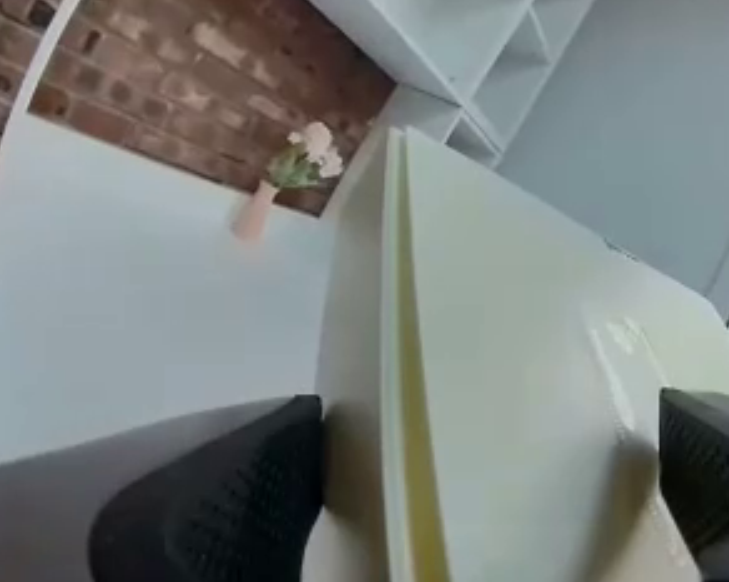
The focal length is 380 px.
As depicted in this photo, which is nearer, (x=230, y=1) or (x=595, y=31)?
(x=230, y=1)

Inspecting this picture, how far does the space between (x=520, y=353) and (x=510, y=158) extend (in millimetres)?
1355

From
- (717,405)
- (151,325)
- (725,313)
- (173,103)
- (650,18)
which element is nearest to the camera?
(717,405)

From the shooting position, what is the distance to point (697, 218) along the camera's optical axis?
2.818ft

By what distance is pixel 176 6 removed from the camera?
0.59 metres

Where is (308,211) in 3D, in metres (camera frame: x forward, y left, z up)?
(1.105, 0.167, 0.225)

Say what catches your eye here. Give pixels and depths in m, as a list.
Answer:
- board (510, 465): 0.090 m

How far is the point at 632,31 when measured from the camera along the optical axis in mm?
960

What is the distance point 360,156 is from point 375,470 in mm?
970

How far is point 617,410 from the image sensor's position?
4.24 inches

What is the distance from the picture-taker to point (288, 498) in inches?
3.97

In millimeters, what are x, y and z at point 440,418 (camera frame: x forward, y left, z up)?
(91, -17, -31)

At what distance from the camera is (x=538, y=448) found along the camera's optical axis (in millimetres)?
96

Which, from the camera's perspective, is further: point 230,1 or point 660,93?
point 660,93

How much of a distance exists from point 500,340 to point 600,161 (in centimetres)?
129.4

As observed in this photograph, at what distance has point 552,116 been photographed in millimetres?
1166

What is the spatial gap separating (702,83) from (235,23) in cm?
145.8

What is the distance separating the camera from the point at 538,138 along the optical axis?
3.942ft
